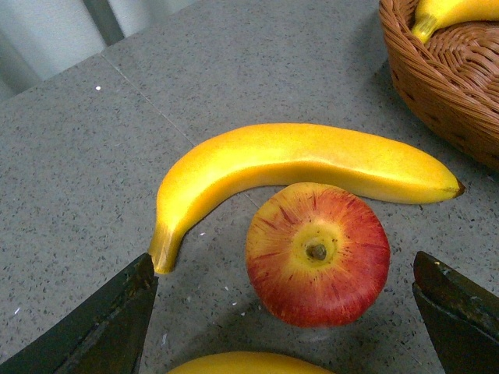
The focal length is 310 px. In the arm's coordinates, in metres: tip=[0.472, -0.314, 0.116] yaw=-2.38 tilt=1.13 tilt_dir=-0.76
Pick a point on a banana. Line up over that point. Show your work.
Banana: at (304, 159)
Going straight down, the gripper lands at: (276, 287)
Offset right in the image ≈ 0.021 m
Offset up in the image ≈ 0.081 m
Image right, in the arm's axes = (cos(yaw), sin(yaw)) = (cos(-2.38), sin(-2.38)) = (-0.724, -0.690)
Image up, in the arm's axes = (-sin(yaw), cos(yaw)) = (0.690, -0.724)
Move = offset right · image right + offset up · image up = 0.021 · (-0.724, -0.690) + 0.081 · (0.690, -0.724) = (0.041, -0.073) m
Target = tip + move = (0.472, -0.314) + (0.041, -0.073) = (0.513, -0.387) m
Distance to move = √(0.041² + (-0.073)²) = 0.084 m
Lined up before moving (within 0.02 m)? 0.084 ≥ 0.02, so no
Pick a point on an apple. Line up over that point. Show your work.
Apple: at (318, 254)
Going straight down, the gripper lands at: (276, 287)
Offset right in the image ≈ 0.018 m
Offset up in the image ≈ 0.012 m
Image right, in the arm's axes = (cos(yaw), sin(yaw)) = (cos(-2.38), sin(-2.38)) = (-0.724, -0.690)
Image up, in the arm's axes = (-sin(yaw), cos(yaw)) = (0.690, -0.724)
Move = offset right · image right + offset up · image up = 0.018 · (-0.724, -0.690) + 0.012 · (0.690, -0.724) = (-0.005, -0.021) m
Target = tip + move = (0.472, -0.314) + (-0.005, -0.021) = (0.467, -0.335) m
Distance to move = √((-0.005)² + (-0.021)²) = 0.022 m
Lined up before moving (within 0.02 m)? 0.022 ≥ 0.02, so no
